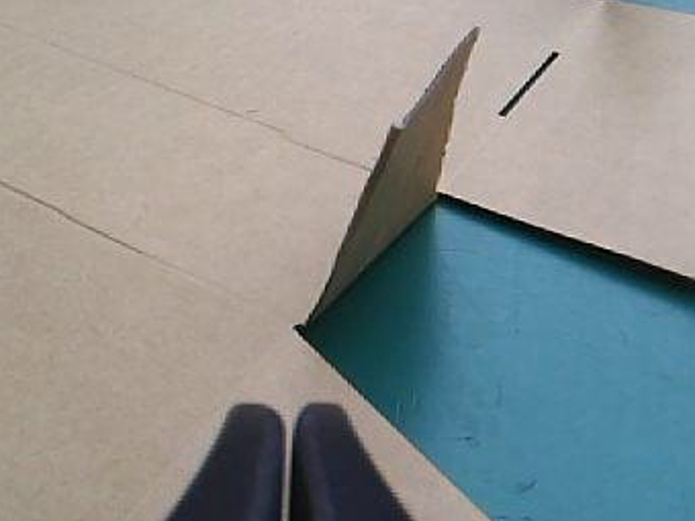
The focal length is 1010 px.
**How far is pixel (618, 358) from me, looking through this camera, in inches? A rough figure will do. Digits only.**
14

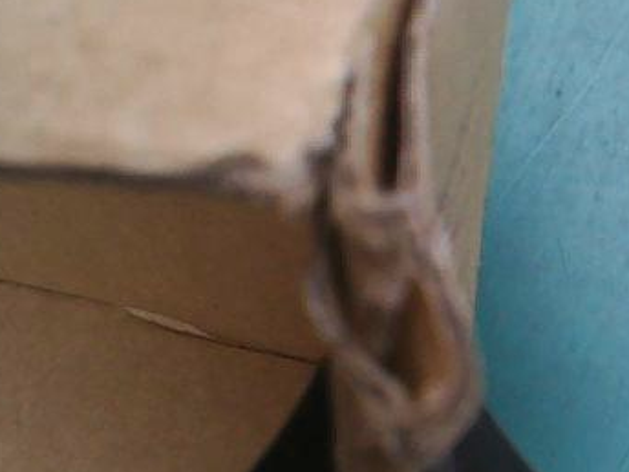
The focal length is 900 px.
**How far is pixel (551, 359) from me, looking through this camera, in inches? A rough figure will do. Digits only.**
11

